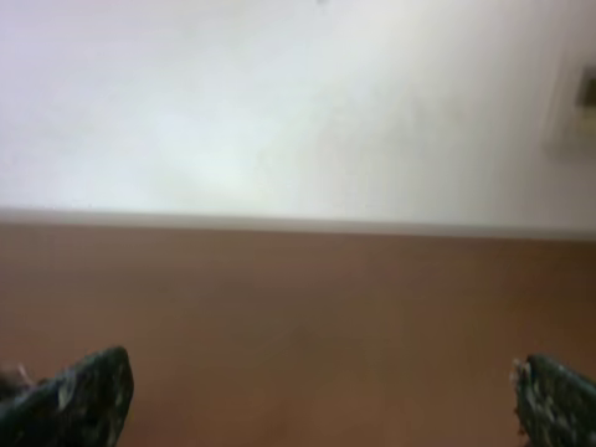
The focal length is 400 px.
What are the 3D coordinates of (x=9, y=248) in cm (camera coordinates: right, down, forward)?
(-38.1, 3.4, 56.1)

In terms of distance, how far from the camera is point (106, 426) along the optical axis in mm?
87

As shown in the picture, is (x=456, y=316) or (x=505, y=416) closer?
(x=505, y=416)

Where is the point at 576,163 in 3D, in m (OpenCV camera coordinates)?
(0.425, -0.092, 0.579)

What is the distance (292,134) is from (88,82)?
0.291 metres

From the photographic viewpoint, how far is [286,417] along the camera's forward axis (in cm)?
31.3

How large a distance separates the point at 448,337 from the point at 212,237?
1.154 ft

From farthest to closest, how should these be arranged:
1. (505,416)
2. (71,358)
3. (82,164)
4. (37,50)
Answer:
(82,164) → (37,50) → (71,358) → (505,416)

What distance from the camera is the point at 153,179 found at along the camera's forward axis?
636mm

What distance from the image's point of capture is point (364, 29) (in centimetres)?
52.7

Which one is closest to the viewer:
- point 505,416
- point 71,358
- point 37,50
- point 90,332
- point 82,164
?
point 505,416

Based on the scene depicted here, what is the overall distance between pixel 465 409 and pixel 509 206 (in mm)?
403

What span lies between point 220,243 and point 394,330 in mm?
282

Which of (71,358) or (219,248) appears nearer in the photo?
(71,358)

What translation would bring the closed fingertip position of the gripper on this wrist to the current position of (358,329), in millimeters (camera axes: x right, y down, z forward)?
(55, 73, 312)

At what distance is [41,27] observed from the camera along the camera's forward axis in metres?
0.555

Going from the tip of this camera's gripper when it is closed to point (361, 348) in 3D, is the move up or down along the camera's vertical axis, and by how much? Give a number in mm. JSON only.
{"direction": "down", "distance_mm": 85}

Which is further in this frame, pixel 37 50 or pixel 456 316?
pixel 37 50

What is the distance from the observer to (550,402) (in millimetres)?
78

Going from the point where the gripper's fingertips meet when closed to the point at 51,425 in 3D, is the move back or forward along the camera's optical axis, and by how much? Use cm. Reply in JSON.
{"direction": "back", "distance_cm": 2.3}

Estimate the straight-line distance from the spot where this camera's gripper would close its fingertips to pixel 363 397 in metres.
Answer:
0.263

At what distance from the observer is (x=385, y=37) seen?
1.736 feet

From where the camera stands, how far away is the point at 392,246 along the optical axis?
573mm

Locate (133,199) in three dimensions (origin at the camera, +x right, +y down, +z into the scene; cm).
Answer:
(-25.6, -3.8, 65.2)

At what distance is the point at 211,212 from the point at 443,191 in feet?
1.205

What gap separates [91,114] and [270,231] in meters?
0.306

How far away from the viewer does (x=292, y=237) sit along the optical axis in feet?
1.956
